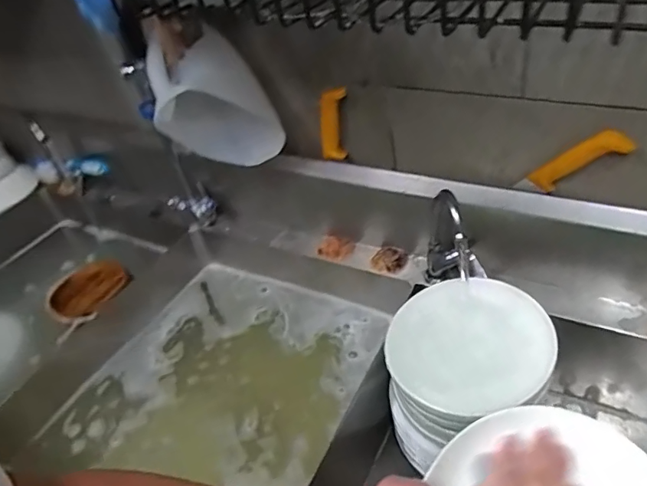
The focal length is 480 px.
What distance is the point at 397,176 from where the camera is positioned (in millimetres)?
825

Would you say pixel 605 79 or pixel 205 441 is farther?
pixel 205 441

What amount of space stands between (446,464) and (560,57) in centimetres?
49.5

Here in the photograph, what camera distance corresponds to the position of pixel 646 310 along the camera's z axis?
70.9 centimetres

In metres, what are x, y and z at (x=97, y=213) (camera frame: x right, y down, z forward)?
(-0.605, -0.080, 1.388)

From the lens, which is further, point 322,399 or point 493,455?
point 322,399

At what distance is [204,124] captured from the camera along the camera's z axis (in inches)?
31.38

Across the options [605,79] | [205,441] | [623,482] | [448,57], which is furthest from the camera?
[205,441]

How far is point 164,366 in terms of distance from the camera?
0.965 m

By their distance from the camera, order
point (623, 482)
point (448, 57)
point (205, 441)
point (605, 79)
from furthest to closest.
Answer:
1. point (205, 441)
2. point (448, 57)
3. point (605, 79)
4. point (623, 482)

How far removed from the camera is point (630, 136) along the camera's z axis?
0.585 meters

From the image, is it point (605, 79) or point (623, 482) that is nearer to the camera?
point (623, 482)

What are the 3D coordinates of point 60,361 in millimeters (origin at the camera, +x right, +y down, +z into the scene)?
(-481, 219, 957)

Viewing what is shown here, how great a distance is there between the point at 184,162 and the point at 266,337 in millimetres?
426

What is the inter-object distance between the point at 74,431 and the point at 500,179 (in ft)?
2.732

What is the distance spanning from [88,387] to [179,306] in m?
0.222

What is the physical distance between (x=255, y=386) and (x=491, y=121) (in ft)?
1.974

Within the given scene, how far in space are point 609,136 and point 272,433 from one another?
67.0 cm

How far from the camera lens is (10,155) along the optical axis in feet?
4.751

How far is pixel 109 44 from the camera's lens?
92.0cm

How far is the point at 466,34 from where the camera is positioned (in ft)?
2.078

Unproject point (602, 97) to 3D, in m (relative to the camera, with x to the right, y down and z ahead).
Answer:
(0.362, -0.188, 0.586)

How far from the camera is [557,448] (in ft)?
1.410
